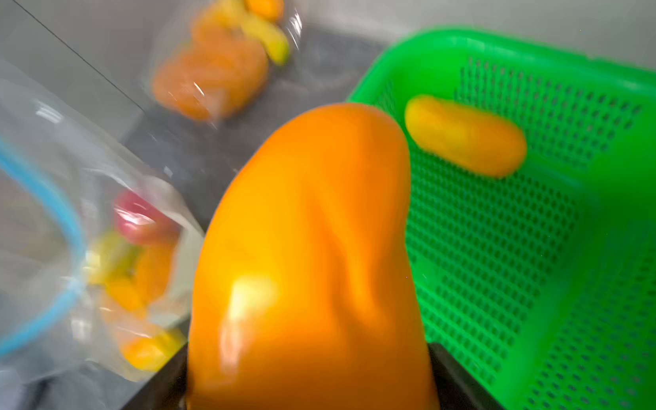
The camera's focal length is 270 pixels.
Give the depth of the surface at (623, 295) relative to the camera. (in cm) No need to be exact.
Around 22 cm.
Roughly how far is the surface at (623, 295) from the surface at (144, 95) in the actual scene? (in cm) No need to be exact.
~69 cm
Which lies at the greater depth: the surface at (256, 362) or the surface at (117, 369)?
The surface at (117, 369), I'd say.
